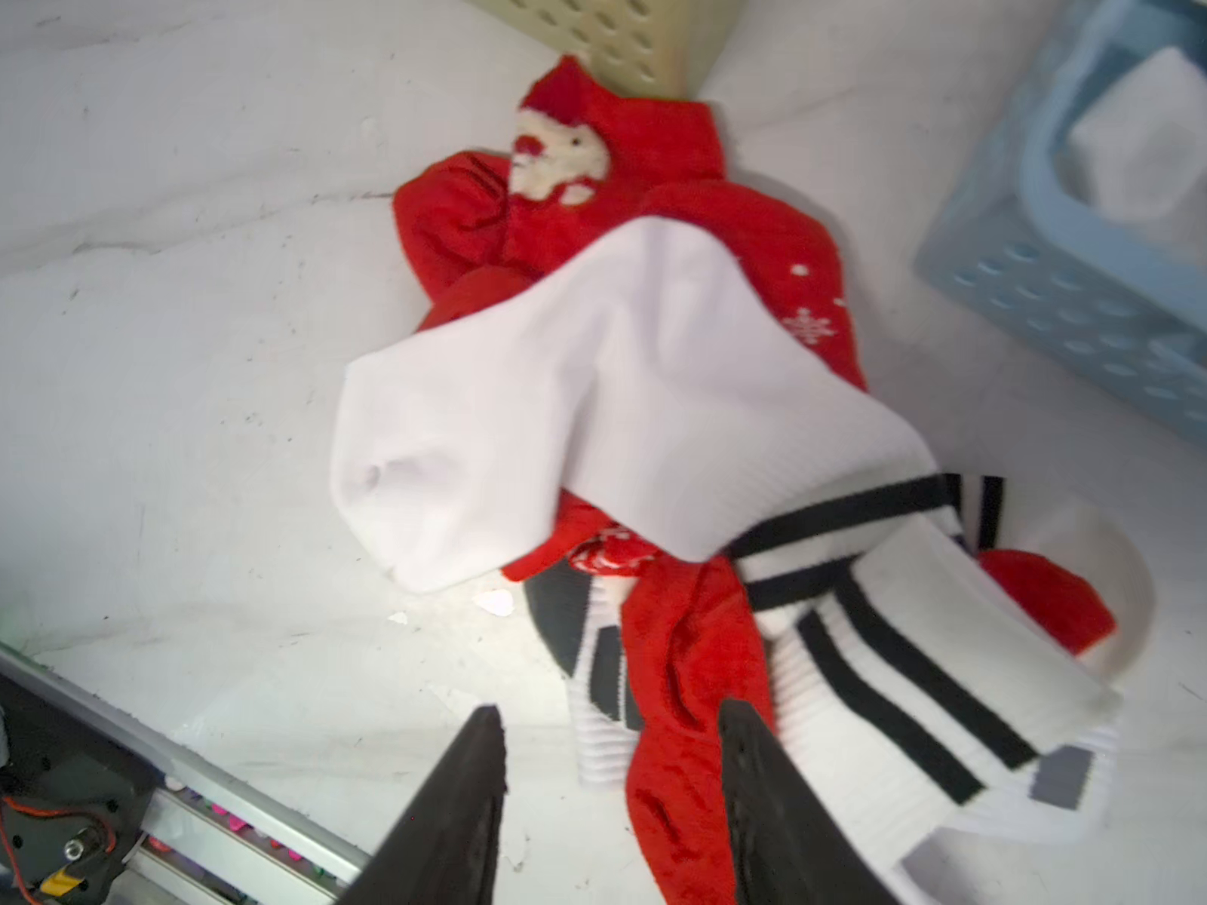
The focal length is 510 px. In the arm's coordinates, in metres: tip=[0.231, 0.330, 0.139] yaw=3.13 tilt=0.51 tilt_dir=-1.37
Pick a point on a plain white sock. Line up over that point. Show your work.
Plain white sock: pixel (597, 393)
Where the gripper would land: (638, 606)
Gap right in the image ≈ -0.012 m
Gap up in the image ≈ 0.068 m
Image right, in the arm's axes = (cos(yaw), sin(yaw)) = (cos(3.13), sin(3.13)) = (-1.000, 0.012)
Image up, in the arm's axes = (-sin(yaw), cos(yaw)) = (-0.012, -1.000)
Move = gap right * image right + gap up * image up = -0.012 * (-1.000, 0.012) + 0.068 * (-0.012, -1.000) = (0.011, -0.068) m
Target = tip + move = (0.231, 0.330) + (0.011, -0.068) = (0.242, 0.262) m
Length of the move = sqrt(0.011^2 + (-0.068)^2) = 0.069 m
Lined up already (within 0.02 m)? 0.069 >= 0.02, so no
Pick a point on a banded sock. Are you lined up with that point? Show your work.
Banded sock: pixel (910, 673)
Where the gripper would land: (638, 606)
Gap right in the image ≈ 0.081 m
Gap up in the image ≈ -0.010 m
Image right, in the arm's axes = (cos(yaw), sin(yaw)) = (cos(3.13), sin(3.13)) = (-1.000, 0.012)
Image up, in the arm's axes = (-sin(yaw), cos(yaw)) = (-0.012, -1.000)
Move = gap right * image right + gap up * image up = 0.081 * (-1.000, 0.012) + (-0.010) * (-0.012, -1.000) = (-0.081, 0.011) m
Target = tip + move = (0.231, 0.330) + (-0.081, 0.011) = (0.150, 0.341) m
Length of the move = sqrt((-0.081)^2 + 0.011^2) = 0.082 m
Lined up (within 0.02 m)? 0.082 >= 0.02, so no
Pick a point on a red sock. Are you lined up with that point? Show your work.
Red sock: pixel (677, 651)
Where the gripper would land: (638, 606)
Gap right in the image ≈ 0.013 m
Gap up in the image ≈ -0.013 m
Image right, in the arm's axes = (cos(yaw), sin(yaw)) = (cos(3.13), sin(3.13)) = (-1.000, 0.012)
Image up, in the arm's axes = (-sin(yaw), cos(yaw)) = (-0.012, -1.000)
Move = gap right * image right + gap up * image up = 0.013 * (-1.000, 0.012) + (-0.013) * (-0.012, -1.000) = (-0.013, 0.013) m
Target = tip + move = (0.231, 0.330) + (-0.013, 0.013) = (0.218, 0.343) m
Length of the move = sqrt((-0.013)^2 + 0.013^2) = 0.018 m
Lined up (within 0.02 m)? 0.018 < 0.02, so yes
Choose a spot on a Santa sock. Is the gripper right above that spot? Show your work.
Santa sock: pixel (557, 157)
Where the gripper would land: (638, 606)
Gap right in the image ≈ -0.033 m
Gap up in the image ≈ 0.156 m
Image right, in the arm's axes = (cos(yaw), sin(yaw)) = (cos(3.13), sin(3.13)) = (-1.000, 0.012)
Image up, in the arm's axes = (-sin(yaw), cos(yaw)) = (-0.012, -1.000)
Move = gap right * image right + gap up * image up = -0.033 * (-1.000, 0.012) + 0.156 * (-0.012, -1.000) = (0.031, -0.156) m
Target = tip + move = (0.231, 0.330) + (0.031, -0.156) = (0.262, 0.174) m
Length of the move = sqrt(0.031^2 + (-0.156)^2) = 0.159 m
Lined up (within 0.02 m)? 0.159 >= 0.02, so no
